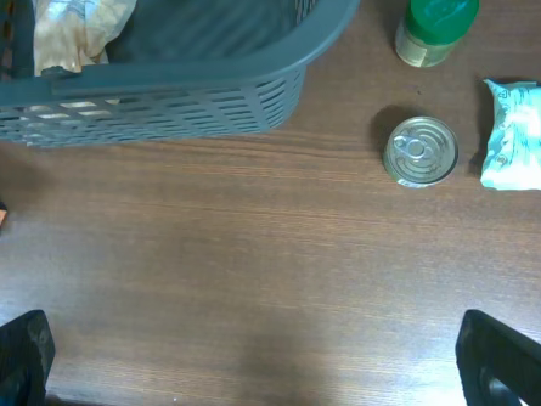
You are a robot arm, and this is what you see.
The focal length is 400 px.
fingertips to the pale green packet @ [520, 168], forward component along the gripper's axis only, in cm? 31.6 cm
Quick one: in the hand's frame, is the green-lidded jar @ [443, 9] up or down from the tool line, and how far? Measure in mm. up by 70 mm
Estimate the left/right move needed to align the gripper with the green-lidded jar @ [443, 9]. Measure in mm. right by 184 mm
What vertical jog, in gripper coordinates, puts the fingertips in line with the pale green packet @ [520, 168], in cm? down by 8.4 cm
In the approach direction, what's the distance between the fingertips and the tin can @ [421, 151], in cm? 33.6 cm
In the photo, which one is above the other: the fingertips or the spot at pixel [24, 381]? the fingertips
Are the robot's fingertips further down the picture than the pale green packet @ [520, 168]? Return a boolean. true
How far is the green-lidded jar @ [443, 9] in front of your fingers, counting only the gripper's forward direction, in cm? 35.8 cm
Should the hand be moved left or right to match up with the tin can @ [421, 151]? right
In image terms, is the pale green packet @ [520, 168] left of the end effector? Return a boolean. false
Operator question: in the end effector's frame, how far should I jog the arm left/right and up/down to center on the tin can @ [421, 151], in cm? right by 17.7 cm, down by 7.3 cm
